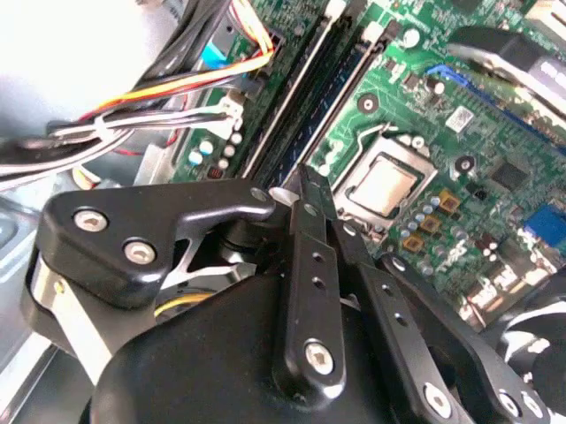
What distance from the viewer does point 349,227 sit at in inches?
5.26

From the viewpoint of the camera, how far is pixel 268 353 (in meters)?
0.07

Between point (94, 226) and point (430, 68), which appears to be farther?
point (430, 68)

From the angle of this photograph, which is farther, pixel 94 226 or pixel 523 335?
pixel 523 335

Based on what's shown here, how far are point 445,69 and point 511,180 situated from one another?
0.310 ft

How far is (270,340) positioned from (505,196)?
220mm

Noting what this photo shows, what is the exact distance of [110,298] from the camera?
71 mm

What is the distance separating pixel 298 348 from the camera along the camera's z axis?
0.212 ft

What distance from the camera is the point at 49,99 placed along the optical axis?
209 mm

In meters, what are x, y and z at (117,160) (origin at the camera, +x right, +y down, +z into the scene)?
(-0.108, -0.032, 0.229)

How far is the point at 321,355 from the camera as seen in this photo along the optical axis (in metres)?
0.07

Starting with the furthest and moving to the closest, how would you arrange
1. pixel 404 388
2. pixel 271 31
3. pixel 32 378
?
pixel 32 378
pixel 271 31
pixel 404 388

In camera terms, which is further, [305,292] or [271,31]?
[271,31]

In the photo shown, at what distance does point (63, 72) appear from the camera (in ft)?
0.66

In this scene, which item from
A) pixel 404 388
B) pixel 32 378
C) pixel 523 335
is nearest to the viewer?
pixel 404 388

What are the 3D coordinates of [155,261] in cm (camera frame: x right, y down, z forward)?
(-2.7, 1.1, 7.4)

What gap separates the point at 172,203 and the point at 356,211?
15.8cm

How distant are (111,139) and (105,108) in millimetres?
16

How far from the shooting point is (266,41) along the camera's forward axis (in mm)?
152

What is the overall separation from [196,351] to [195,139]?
16.6 cm

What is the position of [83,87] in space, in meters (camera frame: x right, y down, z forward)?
(-0.118, -0.073, 0.207)

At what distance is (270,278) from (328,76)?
0.13 metres

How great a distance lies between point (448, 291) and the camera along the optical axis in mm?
273
